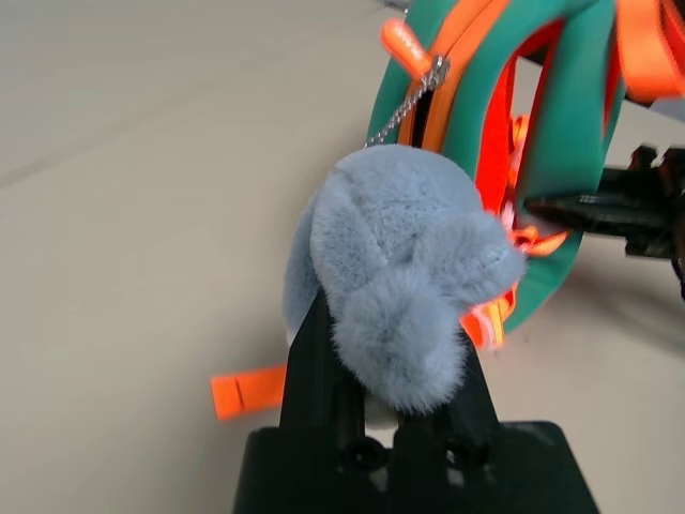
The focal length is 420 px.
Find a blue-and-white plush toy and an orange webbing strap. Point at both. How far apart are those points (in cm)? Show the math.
Blue-and-white plush toy: pixel (402, 248), depth ~ 9.6 cm
Orange webbing strap: pixel (243, 393), depth ~ 26.8 cm
Difference in the image plane ~ 11.6 cm
Depth difference = 26.8 - 9.6 = 17.2 cm
Straight-line distance = sqrt(difference in the image plane**2 + depth difference**2) = sqrt(11.6**2 + 17.2**2) = 20.7 cm
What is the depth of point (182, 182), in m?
0.386
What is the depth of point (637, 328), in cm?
36.8
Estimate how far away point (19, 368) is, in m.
0.256
